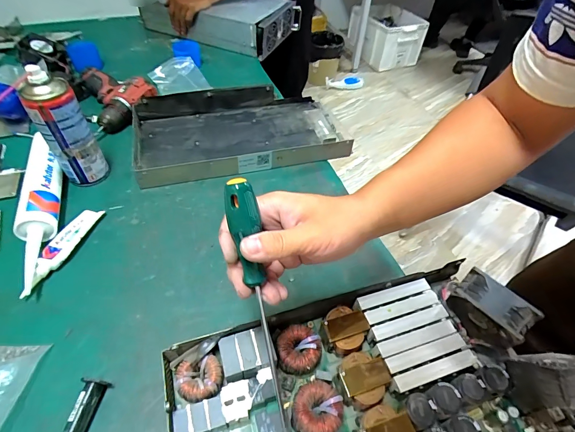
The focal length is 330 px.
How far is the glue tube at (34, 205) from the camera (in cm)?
48.5
